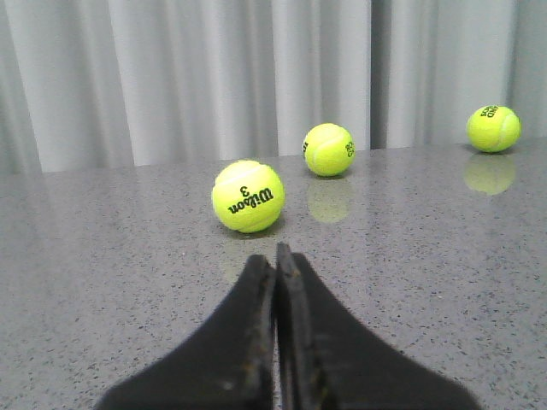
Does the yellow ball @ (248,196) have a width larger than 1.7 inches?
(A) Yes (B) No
A
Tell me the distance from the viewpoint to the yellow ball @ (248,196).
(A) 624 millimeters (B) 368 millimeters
B
